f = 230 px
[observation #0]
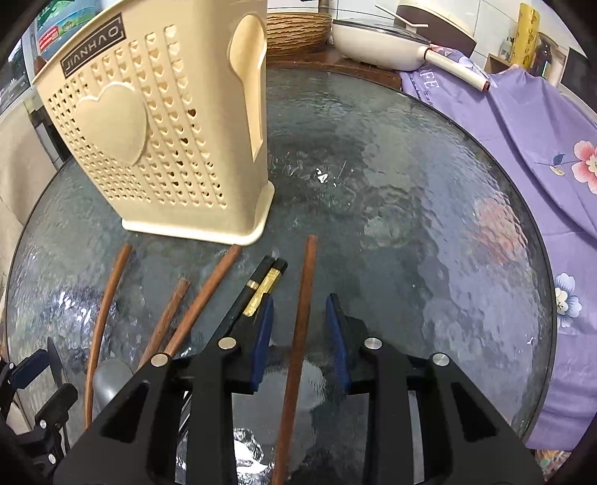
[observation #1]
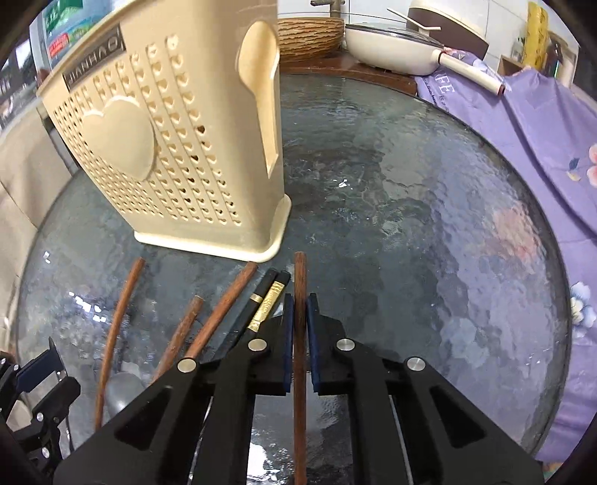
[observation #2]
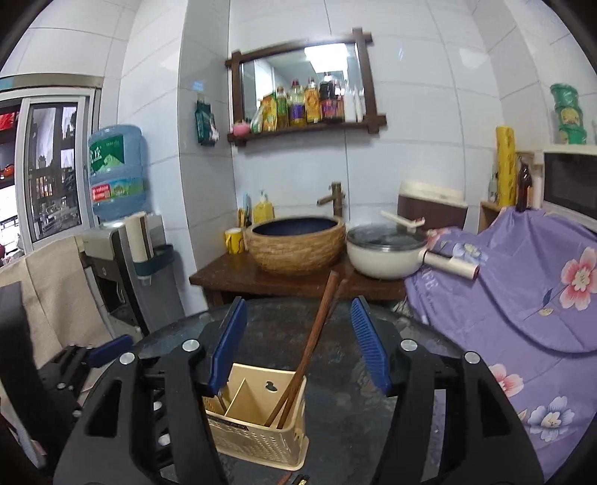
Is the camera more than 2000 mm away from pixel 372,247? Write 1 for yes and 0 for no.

0

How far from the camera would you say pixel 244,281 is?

About 779 mm

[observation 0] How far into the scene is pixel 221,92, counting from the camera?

About 69 mm

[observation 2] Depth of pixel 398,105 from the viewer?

About 864 mm

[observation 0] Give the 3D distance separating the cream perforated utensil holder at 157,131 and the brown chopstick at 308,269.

About 117 mm

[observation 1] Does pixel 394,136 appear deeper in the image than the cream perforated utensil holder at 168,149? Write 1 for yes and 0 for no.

1

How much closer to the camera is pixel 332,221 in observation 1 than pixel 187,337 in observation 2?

314 mm

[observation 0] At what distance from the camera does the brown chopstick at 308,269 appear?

About 145 mm

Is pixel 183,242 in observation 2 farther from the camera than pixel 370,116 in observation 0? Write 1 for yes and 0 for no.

1

